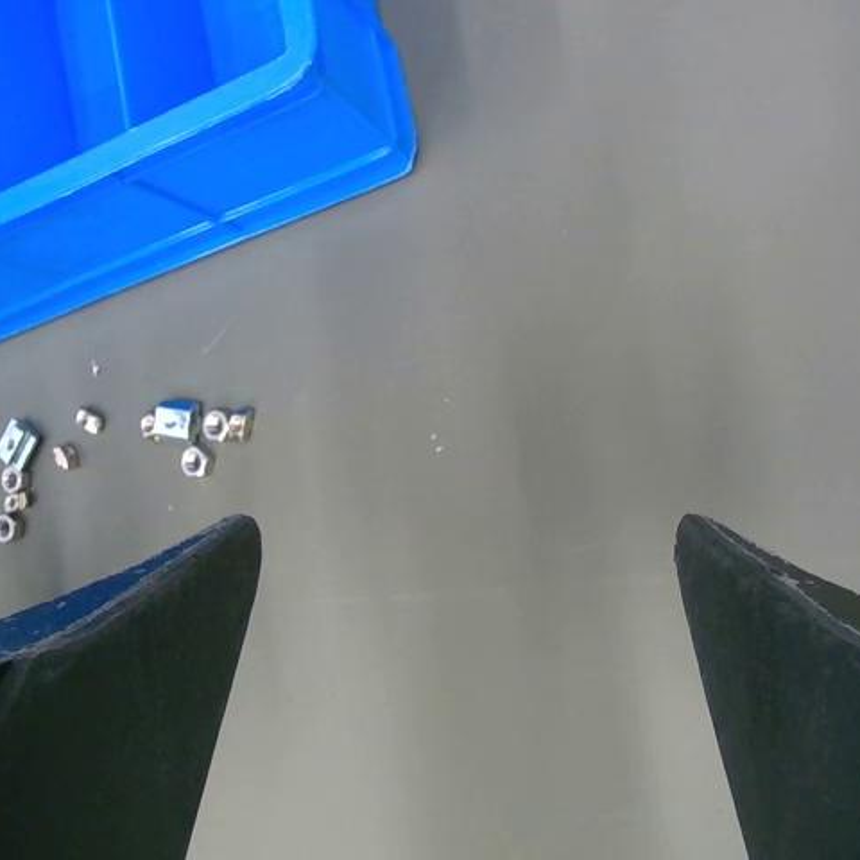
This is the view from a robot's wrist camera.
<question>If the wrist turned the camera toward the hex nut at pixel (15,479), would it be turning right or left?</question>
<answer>left</answer>
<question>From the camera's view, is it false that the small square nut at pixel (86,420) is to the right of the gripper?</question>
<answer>yes</answer>
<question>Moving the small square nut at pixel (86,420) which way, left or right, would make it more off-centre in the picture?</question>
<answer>left</answer>
